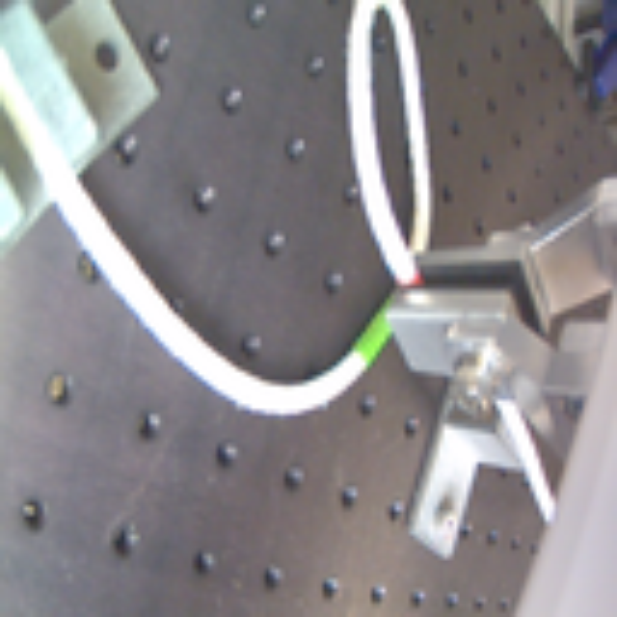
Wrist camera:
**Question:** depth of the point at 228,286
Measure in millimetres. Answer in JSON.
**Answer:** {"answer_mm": 146}

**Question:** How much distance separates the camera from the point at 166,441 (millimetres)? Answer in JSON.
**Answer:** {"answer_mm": 133}

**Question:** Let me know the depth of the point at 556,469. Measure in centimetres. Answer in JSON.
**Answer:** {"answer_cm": 26.5}

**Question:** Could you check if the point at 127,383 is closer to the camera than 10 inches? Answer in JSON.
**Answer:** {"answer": true}

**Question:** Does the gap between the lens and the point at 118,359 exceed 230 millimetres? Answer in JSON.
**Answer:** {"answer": false}

